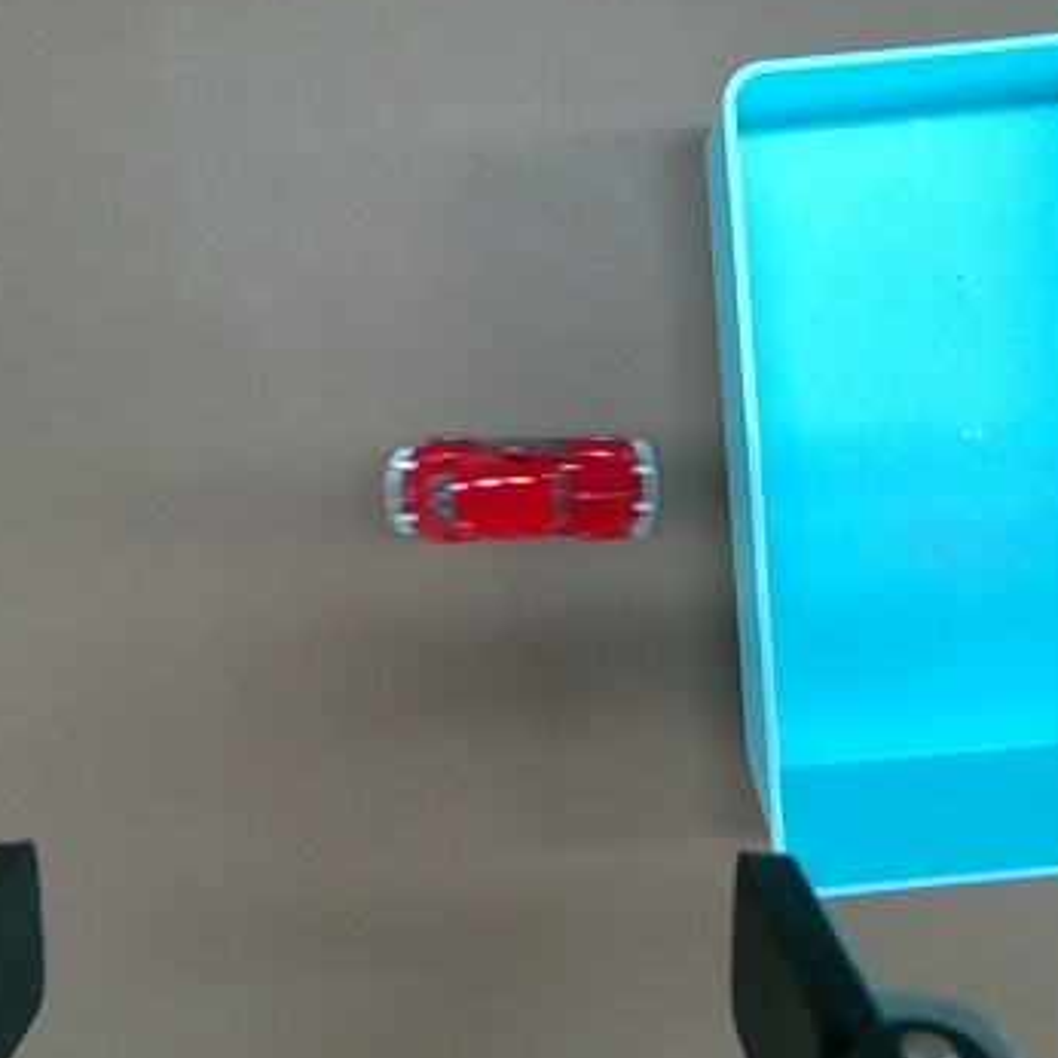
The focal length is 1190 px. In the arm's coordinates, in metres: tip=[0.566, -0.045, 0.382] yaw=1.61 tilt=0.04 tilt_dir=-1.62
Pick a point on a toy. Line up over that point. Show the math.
Toy: pixel (457, 490)
Going straight down, the gripper lands at: (473, 497)
Error right in the image ≈ -0.007 m
Error up in the image ≈ 0.003 m
Image right, in the arm's axes = (cos(yaw), sin(yaw)) = (cos(1.61), sin(1.61)) = (-0.039, 0.999)
Image up, in the arm's axes = (-sin(yaw), cos(yaw)) = (-0.999, -0.039)
Move = error right × image right + error up × image up = -0.007 × (-0.039, 0.999) + 0.003 × (-0.999, -0.039) = (-0.003, -0.007) m
New position = tip + move = (0.566, -0.045) + (-0.003, -0.007) = (0.563, -0.052) m
Distance to move = √((-0.003)² + (-0.007)²) = 0.008 m
Lined up to begin with (within 0.02 m)? 0.008 < 0.02, so yes
